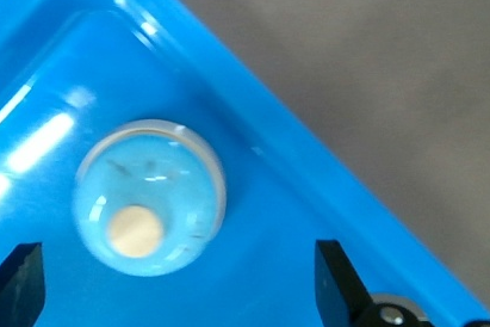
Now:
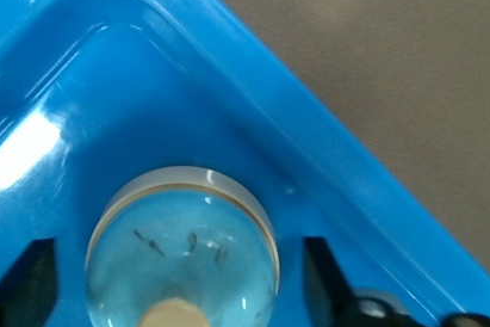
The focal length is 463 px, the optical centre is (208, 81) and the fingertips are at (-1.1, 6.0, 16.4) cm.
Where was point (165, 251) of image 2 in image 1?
[132, 175]
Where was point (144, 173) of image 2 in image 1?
[124, 124]
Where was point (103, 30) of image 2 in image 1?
[88, 15]
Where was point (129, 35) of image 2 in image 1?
[108, 18]
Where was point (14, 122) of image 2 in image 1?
[22, 86]
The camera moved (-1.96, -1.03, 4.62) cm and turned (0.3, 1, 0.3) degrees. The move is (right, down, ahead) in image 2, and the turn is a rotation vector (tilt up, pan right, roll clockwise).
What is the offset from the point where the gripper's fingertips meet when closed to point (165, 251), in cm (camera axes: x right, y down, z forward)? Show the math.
Same point in image 1: (132, 175)
Lens distortion: small
Without the rotation = (132, 175) rotated by (-0.3, -1, -0.3) degrees = (124, 178)
Parallax in y = 178 - 251 = -73 px
Pixels from centre = 178 - 81 = 97 px
Depth = (focal length * move down - pixels from centre * move ahead) / parallax = (463 * (-1.03) - 97 * 4.62) / (-73) = (-476.89 - 448.14) / (-73) = -925.03 / (-73) = 12.7 cm
Right of the camera = (x - centre x) * depth / focal length = (165 - 208) * 12.7 / 463 = -1.2 cm
Down from the camera = (y - centre y) * depth / focal length = (251 - 81) * 12.7 / 463 = 4.7 cm
Offset = (right, down, depth) - fingertips = (-1.2, 4.7, 12.7) - (-1.1, 6.0, 16.4) = (-0.1, -1.3, -3.7) cm
Between the fingers? maybe
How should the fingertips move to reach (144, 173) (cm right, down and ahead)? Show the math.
Same point in image 1: (124, 124)
Lens distortion: small
Without the rotation = (124, 124) rotated by (-0.3, -1, -0.3) degrees = (116, 127)
Parallax in y = 127 - 173 = -46 px
Pixels from centre = 127 - 81 = 46 px
Depth = (focal length * move down - pixels from centre * move ahead) / parallax = (463 * (-1.03) - 46 * 4.62) / (-46) = (-476.89 - 212.52) / (-46) = -689.41 / (-46) = 15.0 cm
Right of the camera = (x - centre x) * depth / focal length = (144 - 208) * 15.0 / 463 = -2.1 cm
Down from the camera = (y - centre y) * depth / focal length = (173 - 81) * 15.0 / 463 = 3.0 cm
Offset = (right, down, depth) - fingertips = (-2.1, 3.0, 15.0) - (-1.1, 6.0, 16.4) = (-1.0, -3.0, -1.4) cm
Between the fingers? no
